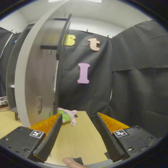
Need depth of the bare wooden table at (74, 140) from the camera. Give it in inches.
16.0 in.
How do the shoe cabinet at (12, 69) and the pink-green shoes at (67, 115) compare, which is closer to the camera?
The shoe cabinet.
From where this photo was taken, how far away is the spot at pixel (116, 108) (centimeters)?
100.3 cm.
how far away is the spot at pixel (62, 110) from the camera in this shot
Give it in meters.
0.714 m.
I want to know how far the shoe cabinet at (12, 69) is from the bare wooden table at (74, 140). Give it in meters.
0.758 m.
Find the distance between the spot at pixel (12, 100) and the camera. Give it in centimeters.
39.2 cm.
